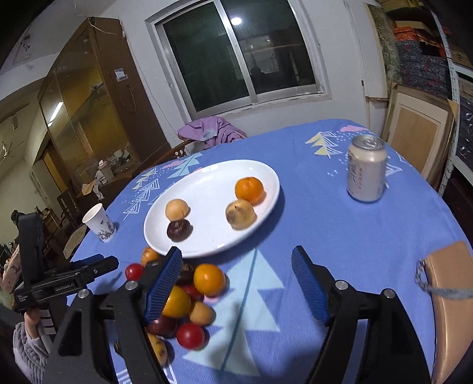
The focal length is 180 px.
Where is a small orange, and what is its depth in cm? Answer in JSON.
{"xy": [248, 188], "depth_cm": 28.5}
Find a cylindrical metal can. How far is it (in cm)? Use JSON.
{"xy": [367, 151], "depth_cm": 19.2}
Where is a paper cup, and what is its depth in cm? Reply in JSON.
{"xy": [96, 219], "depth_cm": 33.7}
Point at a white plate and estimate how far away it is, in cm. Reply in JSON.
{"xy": [207, 190], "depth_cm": 39.2}
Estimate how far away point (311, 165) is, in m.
0.354
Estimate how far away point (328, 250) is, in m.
0.201
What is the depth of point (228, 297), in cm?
19.5
